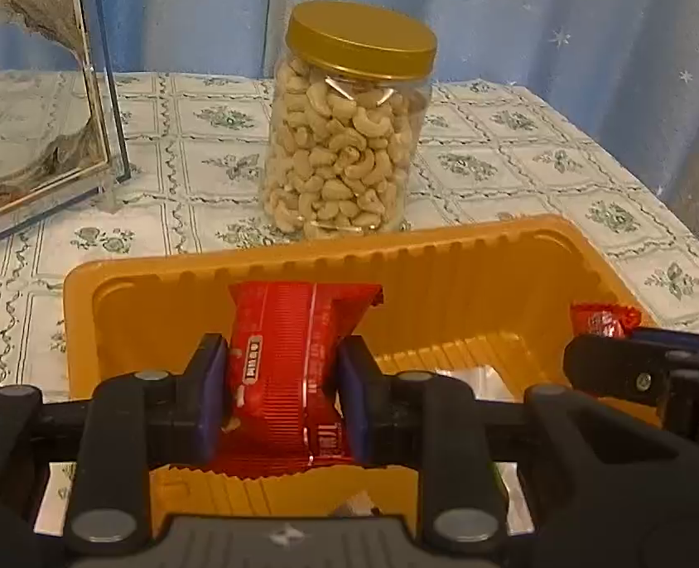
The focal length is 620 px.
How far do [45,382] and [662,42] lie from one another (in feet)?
2.926

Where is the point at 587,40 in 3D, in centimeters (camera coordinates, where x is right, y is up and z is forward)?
(35.3, 33.8, 79.7)

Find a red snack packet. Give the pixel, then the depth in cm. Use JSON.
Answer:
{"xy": [293, 362], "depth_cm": 14.3}

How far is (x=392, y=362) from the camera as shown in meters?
0.331

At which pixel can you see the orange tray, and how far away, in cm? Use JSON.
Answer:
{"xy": [475, 246], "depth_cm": 31.8}

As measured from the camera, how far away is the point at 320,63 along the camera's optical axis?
13.18 inches

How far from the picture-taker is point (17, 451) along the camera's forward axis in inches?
3.00

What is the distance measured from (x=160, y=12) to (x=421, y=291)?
40.6cm

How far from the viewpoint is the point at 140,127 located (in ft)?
1.565

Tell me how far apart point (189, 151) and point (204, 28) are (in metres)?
0.182

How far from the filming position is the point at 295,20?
337 mm

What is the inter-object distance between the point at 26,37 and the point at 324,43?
176 millimetres

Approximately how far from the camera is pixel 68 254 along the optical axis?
1.124 feet

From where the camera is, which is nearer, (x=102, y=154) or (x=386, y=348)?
(x=386, y=348)

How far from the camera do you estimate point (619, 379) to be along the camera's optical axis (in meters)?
0.180

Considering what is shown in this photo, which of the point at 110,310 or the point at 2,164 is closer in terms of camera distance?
the point at 110,310

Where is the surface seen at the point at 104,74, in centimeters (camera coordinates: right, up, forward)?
(-15.9, 13.4, 36.3)

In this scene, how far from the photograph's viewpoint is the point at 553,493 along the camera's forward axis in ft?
0.262

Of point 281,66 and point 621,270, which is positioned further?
point 621,270
